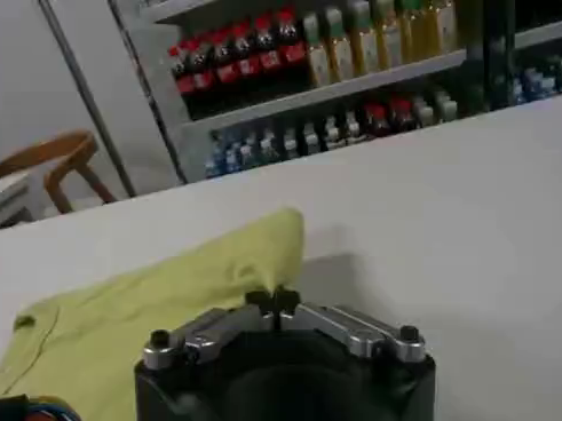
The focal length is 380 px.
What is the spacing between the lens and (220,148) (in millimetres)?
1460

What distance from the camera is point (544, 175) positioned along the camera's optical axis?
1.098 feet

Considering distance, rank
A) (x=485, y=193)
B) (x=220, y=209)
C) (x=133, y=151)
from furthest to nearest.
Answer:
(x=133, y=151) > (x=220, y=209) > (x=485, y=193)

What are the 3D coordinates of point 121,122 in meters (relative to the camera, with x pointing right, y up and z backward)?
(-0.811, 0.444, -1.893)

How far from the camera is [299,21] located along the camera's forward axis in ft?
3.878

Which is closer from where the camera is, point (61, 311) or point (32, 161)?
point (61, 311)

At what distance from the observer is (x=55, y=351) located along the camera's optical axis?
0.965 ft

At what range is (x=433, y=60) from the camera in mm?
1108

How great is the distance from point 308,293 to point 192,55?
3.620ft

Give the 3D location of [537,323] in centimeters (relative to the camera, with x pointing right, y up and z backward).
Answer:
(14.0, -6.2, -21.2)

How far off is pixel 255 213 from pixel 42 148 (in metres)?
1.716

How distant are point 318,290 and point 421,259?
0.079m

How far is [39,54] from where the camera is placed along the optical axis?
1.771 metres

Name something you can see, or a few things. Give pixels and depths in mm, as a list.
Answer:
- shirt [145,315]: 302 mm

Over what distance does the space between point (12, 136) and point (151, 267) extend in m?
2.179

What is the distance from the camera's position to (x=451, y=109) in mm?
1187

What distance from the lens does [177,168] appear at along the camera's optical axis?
1243 millimetres

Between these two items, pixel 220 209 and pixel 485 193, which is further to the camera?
pixel 220 209
